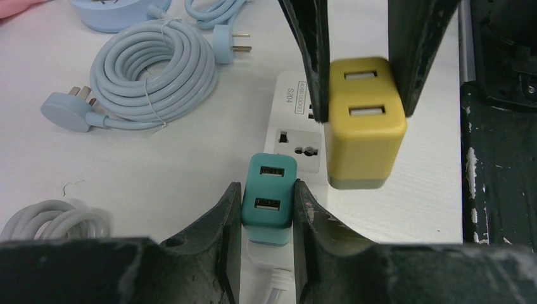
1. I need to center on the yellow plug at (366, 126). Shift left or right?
right
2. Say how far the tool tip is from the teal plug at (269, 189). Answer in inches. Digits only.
0.5
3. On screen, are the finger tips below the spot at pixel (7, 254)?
no
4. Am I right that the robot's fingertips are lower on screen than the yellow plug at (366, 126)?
yes
